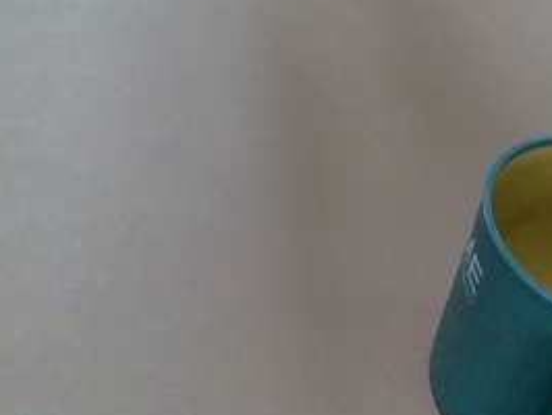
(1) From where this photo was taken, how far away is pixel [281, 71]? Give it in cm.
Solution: The depth is 43.0 cm.
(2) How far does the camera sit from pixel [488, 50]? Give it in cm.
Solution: The camera is 46.4 cm from pixel [488, 50].
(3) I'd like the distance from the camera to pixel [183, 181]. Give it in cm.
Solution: Pixel [183, 181] sits about 36.7 cm away.
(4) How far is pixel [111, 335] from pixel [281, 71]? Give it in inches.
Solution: They're about 7.1 in apart.
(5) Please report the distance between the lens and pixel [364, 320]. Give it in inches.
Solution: I'd estimate 12.7 in.
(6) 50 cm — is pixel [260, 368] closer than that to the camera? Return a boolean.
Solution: true
